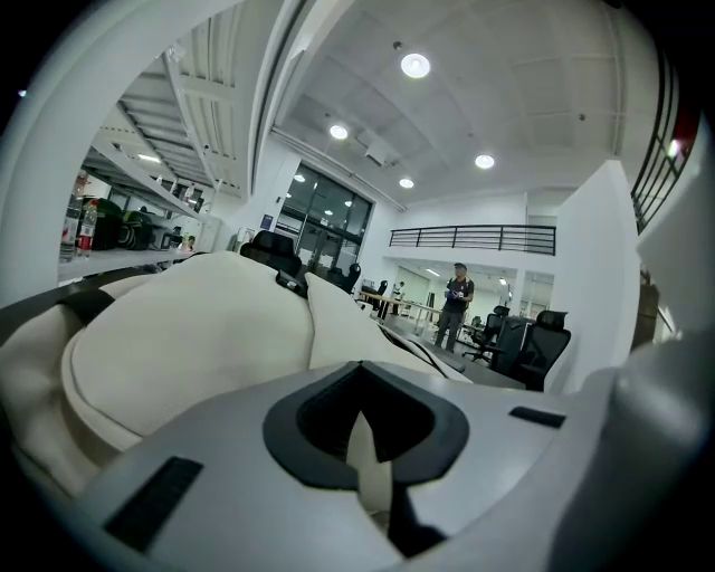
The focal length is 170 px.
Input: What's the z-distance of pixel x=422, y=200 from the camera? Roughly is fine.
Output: 661cm or so.
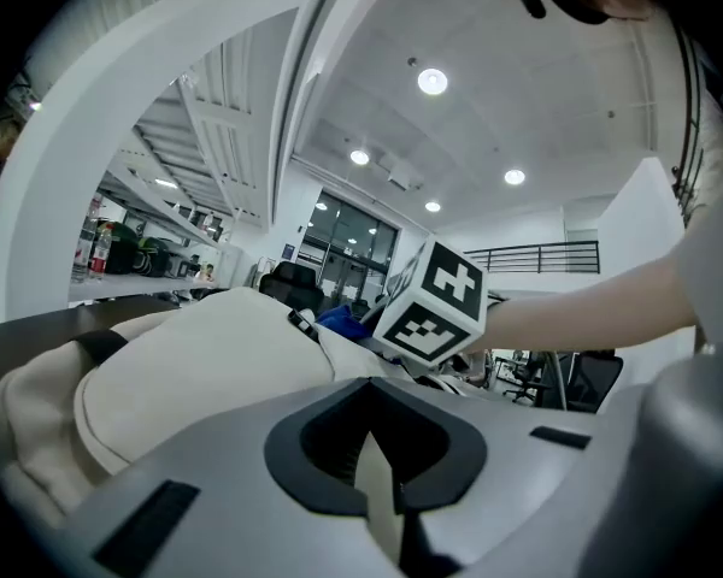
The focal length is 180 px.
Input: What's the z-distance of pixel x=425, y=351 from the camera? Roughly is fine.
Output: 14cm or so.
